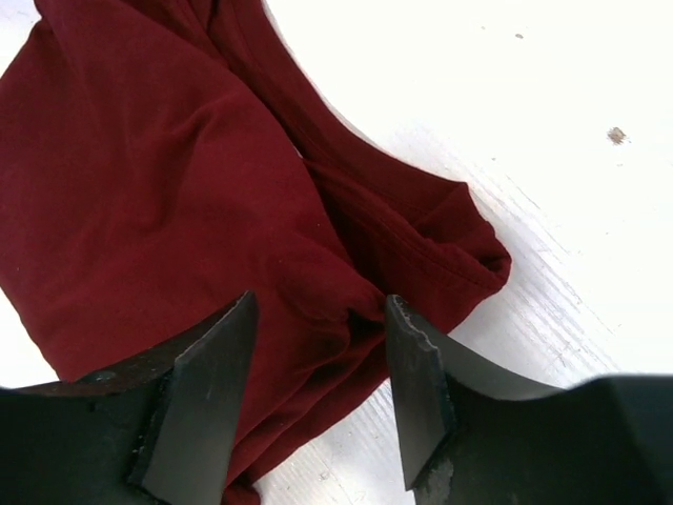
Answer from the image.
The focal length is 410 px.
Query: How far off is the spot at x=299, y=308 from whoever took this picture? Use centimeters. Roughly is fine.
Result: about 15 cm
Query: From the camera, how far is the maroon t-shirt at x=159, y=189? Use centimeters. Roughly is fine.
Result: about 19 cm
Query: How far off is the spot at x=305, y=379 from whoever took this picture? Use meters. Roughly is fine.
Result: about 0.17 m
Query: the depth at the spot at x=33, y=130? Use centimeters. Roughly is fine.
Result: about 21 cm
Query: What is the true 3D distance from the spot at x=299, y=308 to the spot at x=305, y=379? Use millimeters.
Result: about 36 mm
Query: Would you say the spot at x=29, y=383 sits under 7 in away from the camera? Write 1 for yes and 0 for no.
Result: 0
